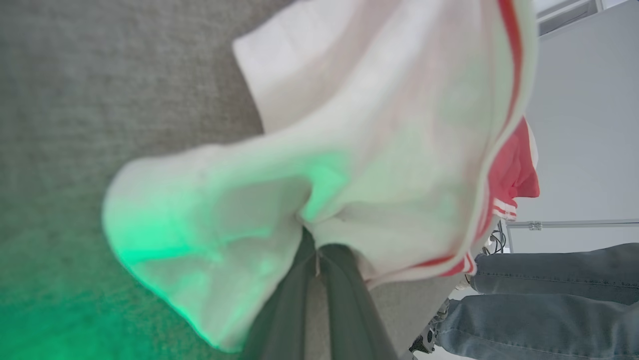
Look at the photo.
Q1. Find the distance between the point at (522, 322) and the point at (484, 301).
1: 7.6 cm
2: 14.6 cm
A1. 1

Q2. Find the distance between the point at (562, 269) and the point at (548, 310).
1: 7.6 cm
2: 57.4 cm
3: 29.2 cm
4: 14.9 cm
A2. 3

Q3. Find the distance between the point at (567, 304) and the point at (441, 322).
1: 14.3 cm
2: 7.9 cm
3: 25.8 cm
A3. 3

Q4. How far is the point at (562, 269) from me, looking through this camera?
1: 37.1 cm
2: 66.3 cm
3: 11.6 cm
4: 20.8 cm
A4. 2

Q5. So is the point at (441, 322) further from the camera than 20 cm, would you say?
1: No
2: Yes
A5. 2

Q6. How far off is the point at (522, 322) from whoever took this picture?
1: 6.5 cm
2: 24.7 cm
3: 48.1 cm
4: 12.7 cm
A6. 3

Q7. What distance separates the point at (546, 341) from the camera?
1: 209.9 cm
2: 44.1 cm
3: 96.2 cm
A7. 2

